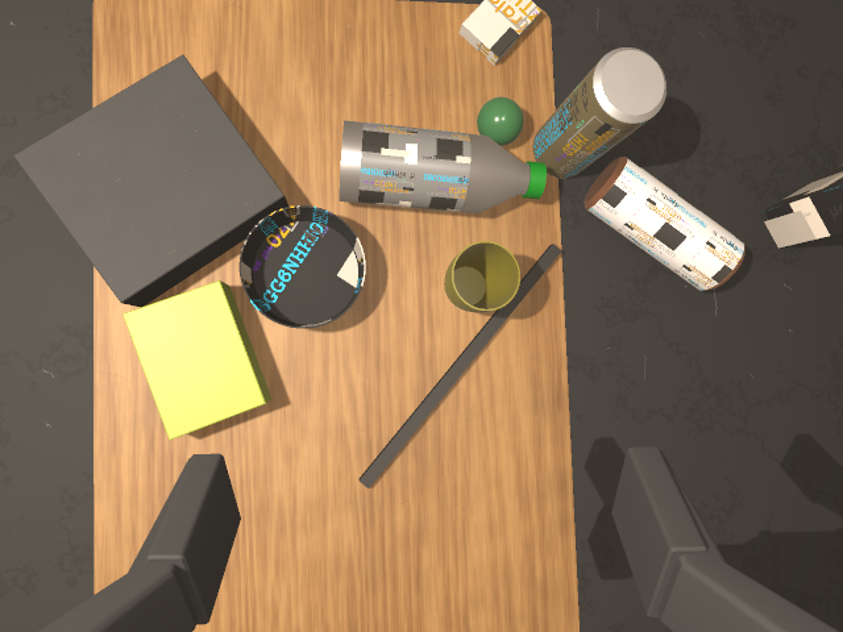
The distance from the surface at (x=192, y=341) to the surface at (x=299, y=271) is 10.0cm.
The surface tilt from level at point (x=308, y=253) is 0°.
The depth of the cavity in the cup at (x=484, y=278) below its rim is 7.0cm.
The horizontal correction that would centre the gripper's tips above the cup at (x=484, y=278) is 12.1cm.
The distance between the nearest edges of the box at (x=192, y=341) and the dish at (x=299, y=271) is 1.4cm.
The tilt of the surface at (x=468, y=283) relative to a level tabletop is 0°.
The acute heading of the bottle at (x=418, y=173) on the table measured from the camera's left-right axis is 3°.
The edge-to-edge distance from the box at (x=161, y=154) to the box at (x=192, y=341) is 0.7cm.
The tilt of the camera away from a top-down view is 8°.
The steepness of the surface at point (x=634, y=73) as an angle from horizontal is 0°.
